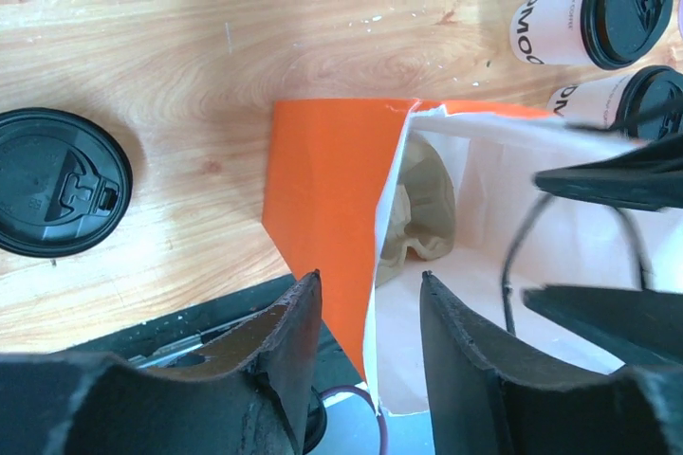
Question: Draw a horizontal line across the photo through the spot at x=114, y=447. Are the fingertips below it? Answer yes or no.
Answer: no

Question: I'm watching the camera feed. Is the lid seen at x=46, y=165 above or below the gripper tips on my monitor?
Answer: above

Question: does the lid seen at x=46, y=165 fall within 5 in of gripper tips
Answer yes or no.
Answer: no

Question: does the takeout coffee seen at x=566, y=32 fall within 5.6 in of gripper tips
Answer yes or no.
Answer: no

